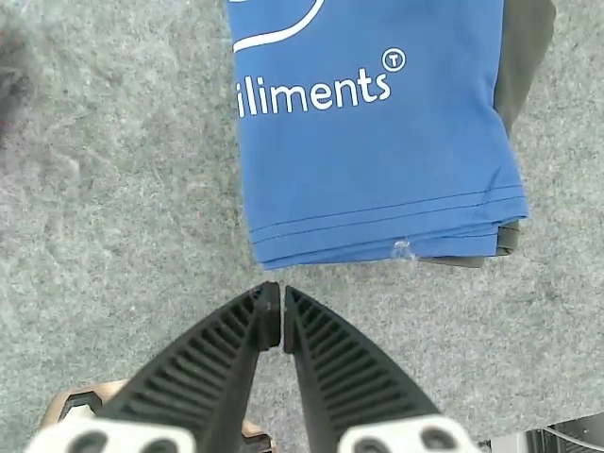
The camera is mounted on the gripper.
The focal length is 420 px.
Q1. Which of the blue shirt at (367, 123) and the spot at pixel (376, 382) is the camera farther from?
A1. the blue shirt at (367, 123)

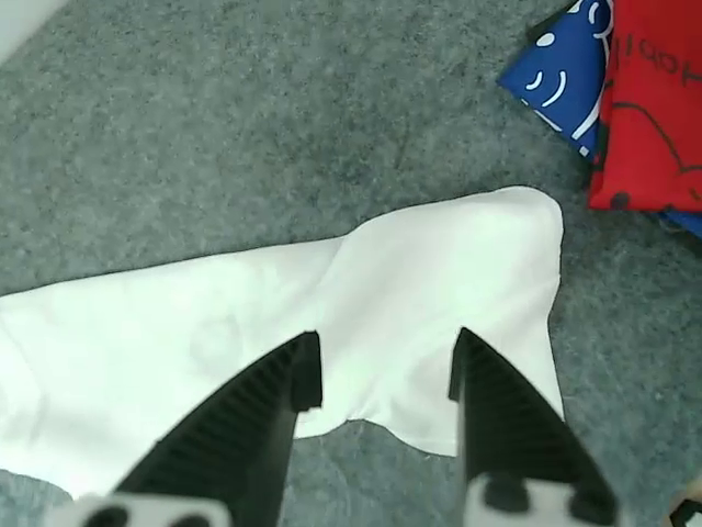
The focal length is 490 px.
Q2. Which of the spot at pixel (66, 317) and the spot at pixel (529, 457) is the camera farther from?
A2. the spot at pixel (66, 317)

